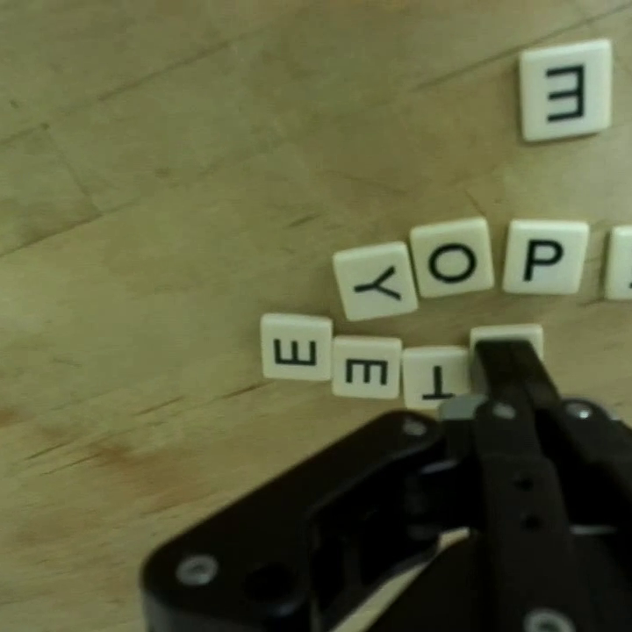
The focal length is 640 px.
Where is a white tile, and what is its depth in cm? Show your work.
Location: (564, 71)
Edge pixels: (519, 93), (611, 87)
Apparent size = sqrt((611 - 519)^2 + (93 - 87)^2) = 92 px
True size ≈ 1.9 cm
Depth = focal length * true size / apparent size = 640 * 1.9 / 92 = 13.2 cm
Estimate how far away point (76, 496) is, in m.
0.209
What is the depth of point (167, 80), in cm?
14.2
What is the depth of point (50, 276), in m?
0.169
